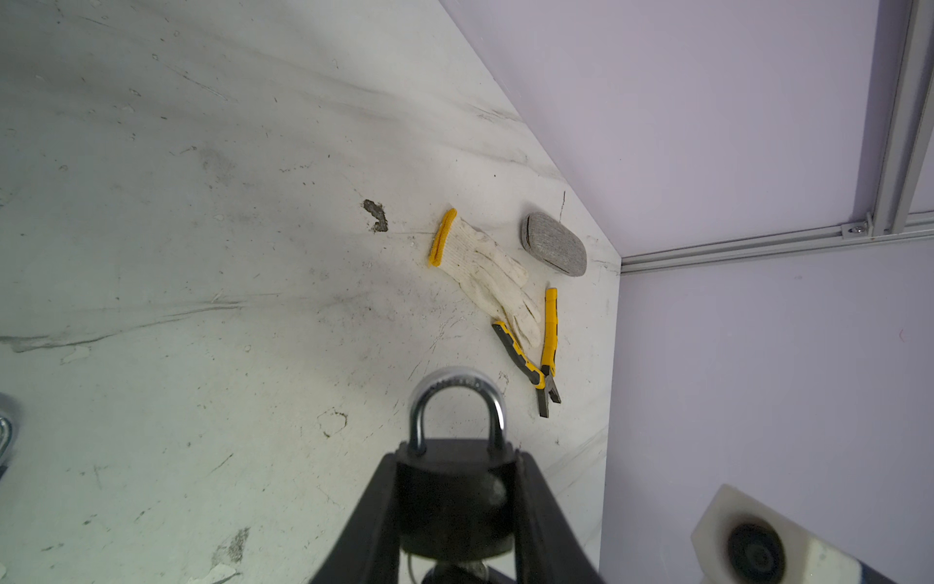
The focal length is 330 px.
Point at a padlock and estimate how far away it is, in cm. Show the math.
Location: (455, 475)
Opposite edges: (398, 465), (515, 463)
Apparent size = √((515 - 398)² + (465 - 463)²) = 117 px
Physical size ≈ 3.1 cm
Distance from the camera = focal length × physical size / apparent size = 330 × 3.1 / 117 = 8.7 cm
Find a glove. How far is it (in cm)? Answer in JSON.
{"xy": [491, 276], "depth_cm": 38.7}
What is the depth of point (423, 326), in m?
0.332
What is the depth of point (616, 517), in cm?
63.1
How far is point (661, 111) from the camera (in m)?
0.466
